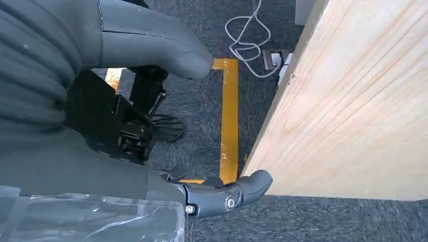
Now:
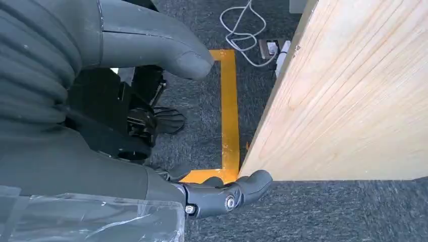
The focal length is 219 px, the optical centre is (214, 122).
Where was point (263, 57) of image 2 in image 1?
[266, 68]
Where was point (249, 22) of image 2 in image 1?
[254, 32]
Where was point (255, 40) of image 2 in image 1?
[259, 50]
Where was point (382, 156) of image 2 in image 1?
[382, 178]
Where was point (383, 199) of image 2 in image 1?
[384, 220]
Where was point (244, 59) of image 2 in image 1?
[247, 69]
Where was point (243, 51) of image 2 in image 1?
[246, 61]
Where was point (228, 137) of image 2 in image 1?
[227, 148]
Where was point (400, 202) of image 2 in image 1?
[402, 224]
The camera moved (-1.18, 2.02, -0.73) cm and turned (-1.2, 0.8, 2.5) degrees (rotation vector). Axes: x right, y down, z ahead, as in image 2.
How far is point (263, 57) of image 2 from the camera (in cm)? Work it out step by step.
Same point in image 1: (266, 68)
Lens distortion: small
With the camera's turn undone = (266, 68) rotated by (1.2, -0.8, -2.5) degrees = (261, 61)
Disparity in y = 61 - 57 = 4 px, too small to triangulate
Depth: about 97.7 cm
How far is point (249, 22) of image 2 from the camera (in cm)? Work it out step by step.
Same point in image 1: (254, 32)
Lens distortion: small
With the camera's turn undone = (254, 32) rotated by (1.2, -0.8, -2.5) degrees = (247, 25)
Disparity in y = 25 - 22 = 3 px, too small to triangulate
Depth: about 108.3 cm
